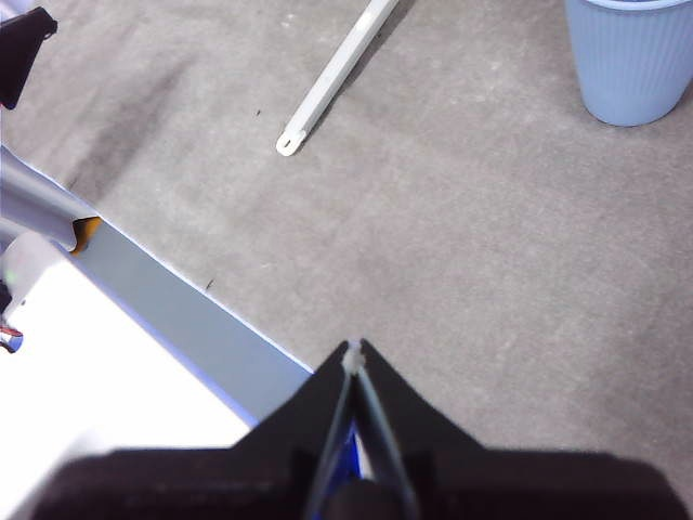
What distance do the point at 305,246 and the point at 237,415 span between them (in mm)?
130

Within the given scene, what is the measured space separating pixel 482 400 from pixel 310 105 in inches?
10.34

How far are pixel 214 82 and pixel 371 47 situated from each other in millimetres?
159

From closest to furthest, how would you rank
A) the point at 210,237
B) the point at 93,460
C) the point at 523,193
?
the point at 93,460, the point at 523,193, the point at 210,237

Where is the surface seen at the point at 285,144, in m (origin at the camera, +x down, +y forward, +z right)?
(-0.094, 0.402, -0.057)

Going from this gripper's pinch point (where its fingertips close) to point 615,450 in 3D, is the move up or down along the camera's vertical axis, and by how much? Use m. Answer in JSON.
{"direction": "down", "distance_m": 0.070}

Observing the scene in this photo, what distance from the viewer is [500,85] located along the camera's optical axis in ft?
1.132

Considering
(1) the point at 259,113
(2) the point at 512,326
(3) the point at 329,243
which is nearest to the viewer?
(2) the point at 512,326

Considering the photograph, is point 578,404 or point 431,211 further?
point 431,211

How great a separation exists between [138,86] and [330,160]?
264mm

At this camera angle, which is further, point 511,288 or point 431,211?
point 431,211

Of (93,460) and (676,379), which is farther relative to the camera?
(676,379)

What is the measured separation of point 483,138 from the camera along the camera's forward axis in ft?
1.100

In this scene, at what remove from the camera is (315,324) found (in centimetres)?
33.3

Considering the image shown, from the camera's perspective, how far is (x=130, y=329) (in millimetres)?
394

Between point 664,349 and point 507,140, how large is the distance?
0.158 metres

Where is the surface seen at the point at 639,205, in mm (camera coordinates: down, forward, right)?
(-31, 281, 163)

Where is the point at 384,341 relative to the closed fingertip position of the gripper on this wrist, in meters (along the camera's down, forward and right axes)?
(0.027, 0.176, 0.019)

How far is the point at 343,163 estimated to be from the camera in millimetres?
373

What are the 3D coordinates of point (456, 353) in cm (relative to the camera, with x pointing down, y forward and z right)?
(5.7, 29.0, 6.0)

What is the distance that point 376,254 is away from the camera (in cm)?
33.5

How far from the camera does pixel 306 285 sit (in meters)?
0.346

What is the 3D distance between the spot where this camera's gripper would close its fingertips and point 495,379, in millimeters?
170

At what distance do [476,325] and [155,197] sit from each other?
1.004ft

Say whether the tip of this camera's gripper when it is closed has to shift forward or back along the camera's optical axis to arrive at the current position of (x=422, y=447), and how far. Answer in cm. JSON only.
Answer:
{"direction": "back", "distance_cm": 5.5}

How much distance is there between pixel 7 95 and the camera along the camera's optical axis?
391 mm

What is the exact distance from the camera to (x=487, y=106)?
34.3 centimetres
